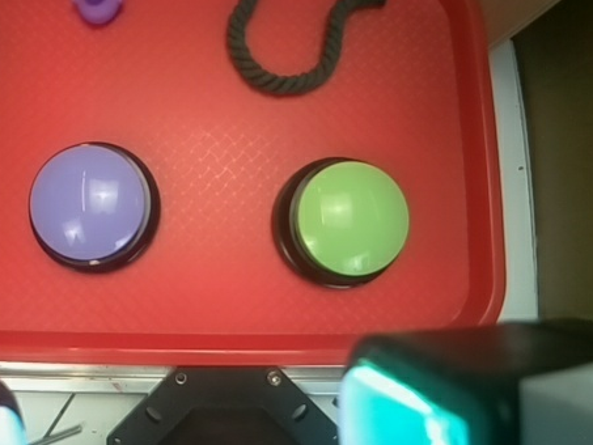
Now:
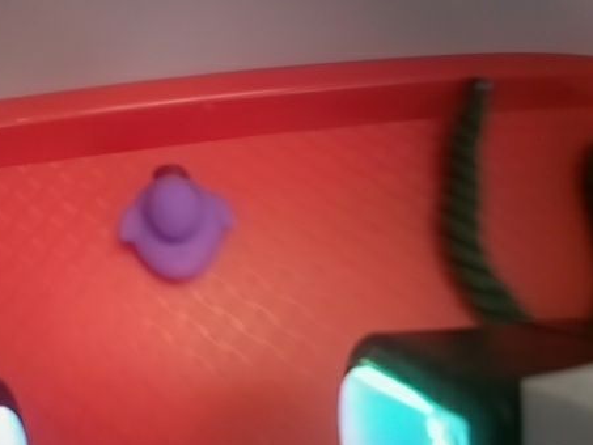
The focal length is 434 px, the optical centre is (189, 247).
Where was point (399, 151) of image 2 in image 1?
out of view
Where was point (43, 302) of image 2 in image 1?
[35, 31]
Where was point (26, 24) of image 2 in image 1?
out of view
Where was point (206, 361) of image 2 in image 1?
[102, 65]
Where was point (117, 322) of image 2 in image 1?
[66, 43]
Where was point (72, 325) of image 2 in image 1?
[46, 42]
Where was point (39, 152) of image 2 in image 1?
out of view
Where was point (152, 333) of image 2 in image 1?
[81, 50]
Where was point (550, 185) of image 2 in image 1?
[309, 14]
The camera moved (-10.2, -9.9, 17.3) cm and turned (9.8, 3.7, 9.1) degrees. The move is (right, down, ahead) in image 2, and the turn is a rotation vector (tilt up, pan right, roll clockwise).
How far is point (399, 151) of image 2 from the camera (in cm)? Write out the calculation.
In image 1: out of view, so can't triangulate
Depth ≈ 16.3 cm
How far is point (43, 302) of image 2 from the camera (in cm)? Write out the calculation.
In image 1: (35, 31)
Lens distortion: too large to triangulate
Depth ≈ 14.0 cm
